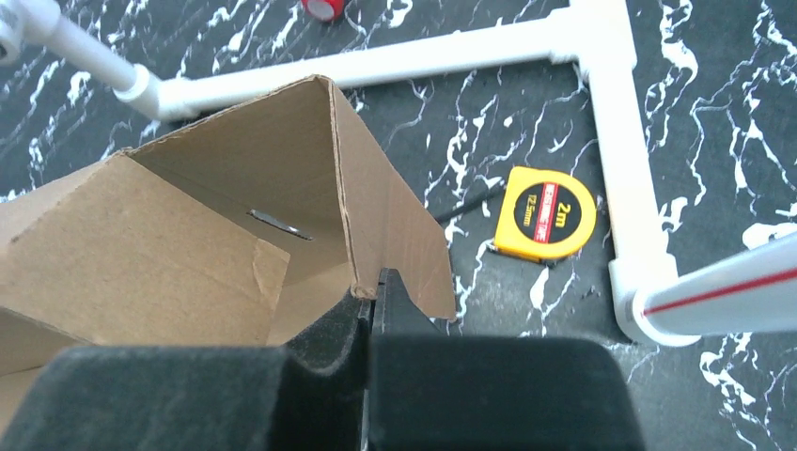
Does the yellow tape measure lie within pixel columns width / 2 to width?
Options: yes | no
yes
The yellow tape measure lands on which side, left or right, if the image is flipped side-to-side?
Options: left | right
left
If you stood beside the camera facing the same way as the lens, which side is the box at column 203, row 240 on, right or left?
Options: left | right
left
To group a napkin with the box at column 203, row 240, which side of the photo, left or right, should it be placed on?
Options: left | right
left
